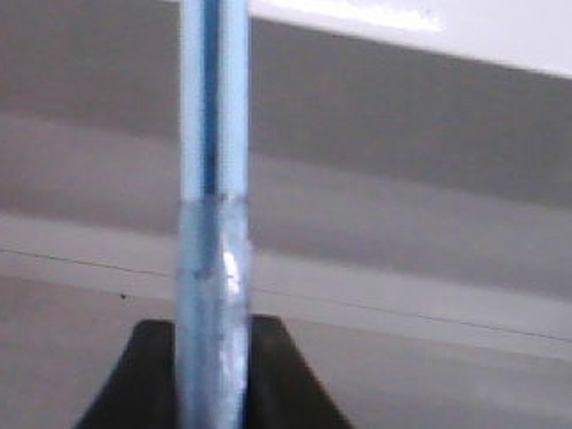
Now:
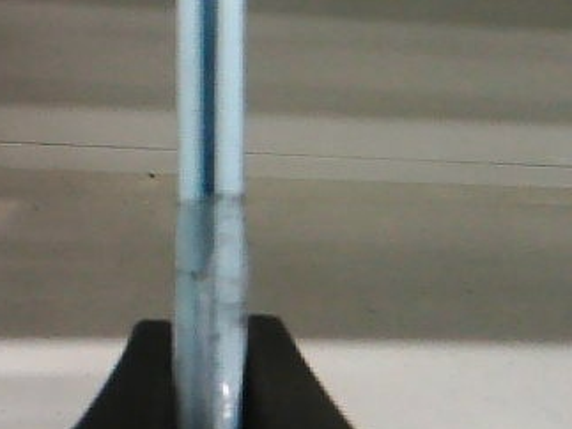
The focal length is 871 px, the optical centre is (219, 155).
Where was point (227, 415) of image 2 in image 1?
moved
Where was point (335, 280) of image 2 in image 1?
hidden
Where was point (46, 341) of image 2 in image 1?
out of view
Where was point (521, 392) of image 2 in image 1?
out of view
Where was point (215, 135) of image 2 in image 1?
moved
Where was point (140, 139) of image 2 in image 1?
[117, 258]
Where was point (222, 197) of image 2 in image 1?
moved
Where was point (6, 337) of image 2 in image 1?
out of view
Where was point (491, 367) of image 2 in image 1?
out of view
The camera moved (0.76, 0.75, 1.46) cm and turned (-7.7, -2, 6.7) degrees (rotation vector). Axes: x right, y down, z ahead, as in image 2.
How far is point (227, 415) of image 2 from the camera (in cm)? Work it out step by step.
In image 1: it moved, so can't triangulate
Depth by eye ≈ 9.4 cm
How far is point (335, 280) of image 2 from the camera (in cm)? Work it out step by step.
In image 1: hidden, so can't triangulate
Depth by eye ≈ 52.9 cm
